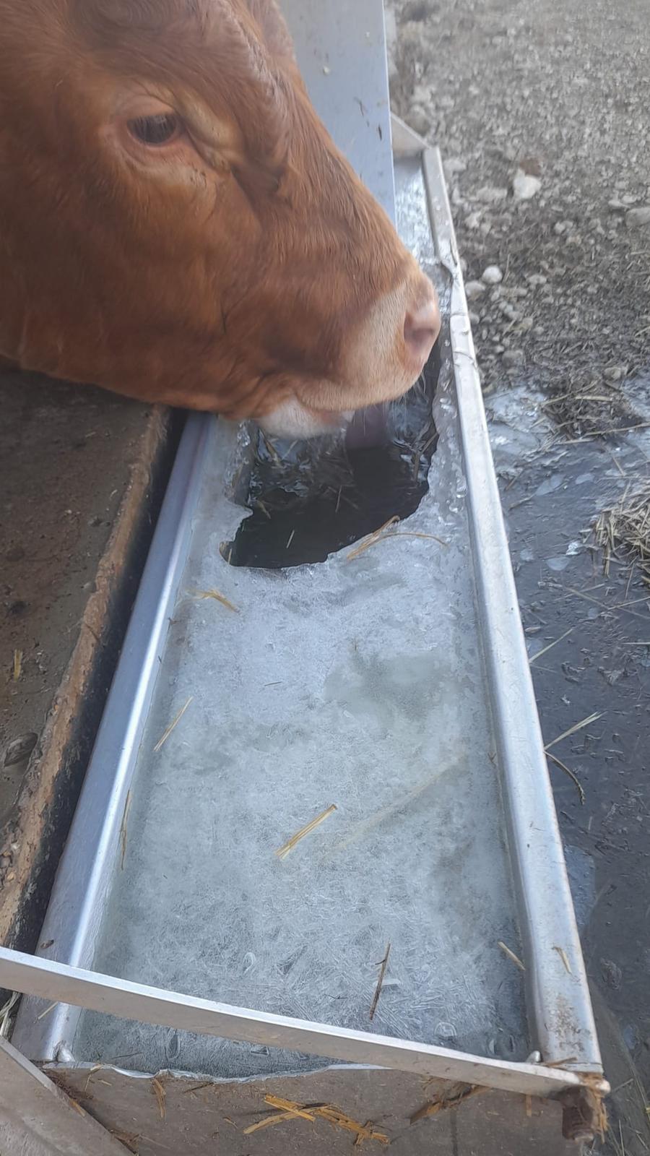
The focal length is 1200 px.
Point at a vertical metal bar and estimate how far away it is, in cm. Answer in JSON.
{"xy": [513, 711], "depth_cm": 121.6}
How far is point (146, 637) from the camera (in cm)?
133.6
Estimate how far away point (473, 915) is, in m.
1.12
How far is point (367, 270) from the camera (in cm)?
137.5
